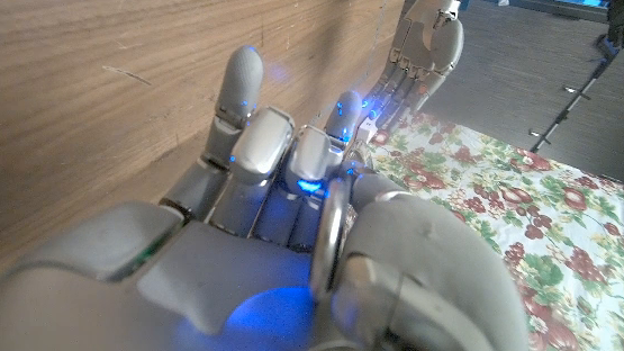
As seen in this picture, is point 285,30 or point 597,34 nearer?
point 285,30

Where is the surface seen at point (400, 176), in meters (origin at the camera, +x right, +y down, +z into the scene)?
(0.293, 0.003, 0.856)

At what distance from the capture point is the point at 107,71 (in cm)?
17.6

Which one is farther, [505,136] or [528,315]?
[505,136]

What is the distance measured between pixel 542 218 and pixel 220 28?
930mm

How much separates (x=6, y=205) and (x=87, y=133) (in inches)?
2.45

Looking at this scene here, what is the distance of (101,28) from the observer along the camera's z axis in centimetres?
16.4

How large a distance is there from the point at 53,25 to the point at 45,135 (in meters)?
0.065

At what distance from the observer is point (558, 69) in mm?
1520

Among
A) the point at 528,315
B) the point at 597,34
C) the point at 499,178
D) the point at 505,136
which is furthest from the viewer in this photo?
the point at 505,136

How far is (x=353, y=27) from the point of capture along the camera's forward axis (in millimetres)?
543

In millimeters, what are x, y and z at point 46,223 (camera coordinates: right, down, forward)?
(-199, 33, 177)

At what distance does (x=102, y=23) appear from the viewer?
0.163 meters

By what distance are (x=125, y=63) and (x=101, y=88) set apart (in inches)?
0.96

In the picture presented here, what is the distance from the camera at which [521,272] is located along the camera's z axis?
0.628m

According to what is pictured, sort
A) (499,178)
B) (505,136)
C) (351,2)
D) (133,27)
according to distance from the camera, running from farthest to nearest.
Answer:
(505,136)
(499,178)
(351,2)
(133,27)

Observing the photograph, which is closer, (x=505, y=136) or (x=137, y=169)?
(x=137, y=169)

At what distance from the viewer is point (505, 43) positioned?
157.4cm

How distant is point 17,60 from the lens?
0.445 feet

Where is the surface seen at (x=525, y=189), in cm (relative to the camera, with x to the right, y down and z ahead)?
(66.8, 4.2, 82.8)

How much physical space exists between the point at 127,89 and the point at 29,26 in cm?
6.1

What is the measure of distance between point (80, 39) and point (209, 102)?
0.122 meters

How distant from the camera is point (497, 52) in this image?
1605mm
